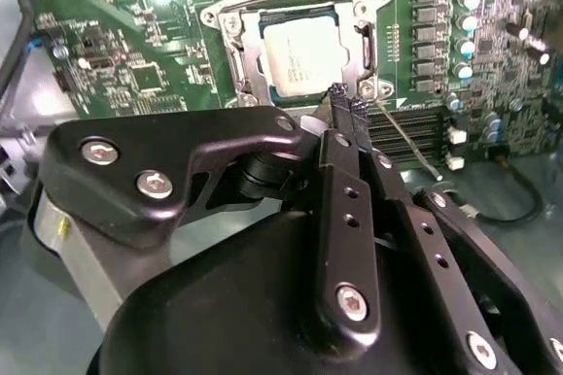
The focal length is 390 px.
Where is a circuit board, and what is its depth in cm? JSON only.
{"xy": [173, 10], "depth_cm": 20.5}
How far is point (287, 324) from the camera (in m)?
0.062
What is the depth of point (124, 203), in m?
0.065
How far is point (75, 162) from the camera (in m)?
0.067
